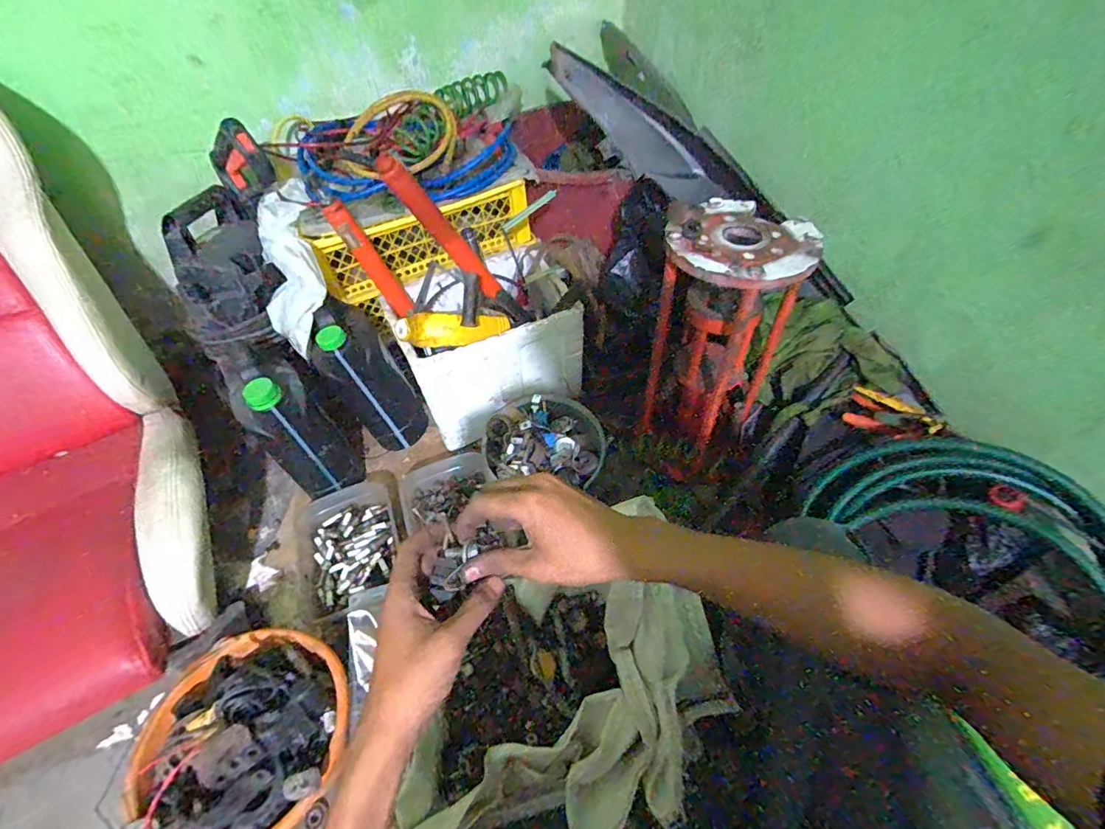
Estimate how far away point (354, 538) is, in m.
0.873
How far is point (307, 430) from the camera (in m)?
0.791
